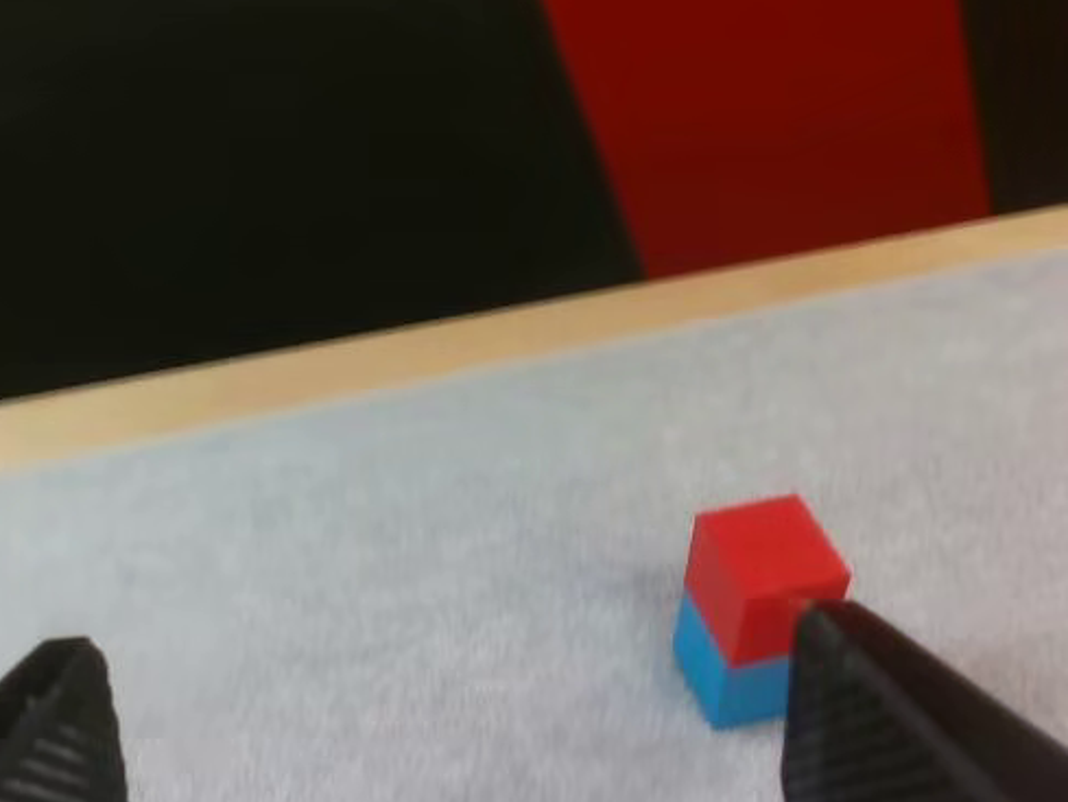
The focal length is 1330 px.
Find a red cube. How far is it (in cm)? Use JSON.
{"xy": [767, 567], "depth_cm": 46.0}
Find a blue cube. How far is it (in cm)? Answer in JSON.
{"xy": [730, 680], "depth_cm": 47.9}
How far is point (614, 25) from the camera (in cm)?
96.4
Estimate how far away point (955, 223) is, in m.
1.164
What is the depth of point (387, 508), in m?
0.592
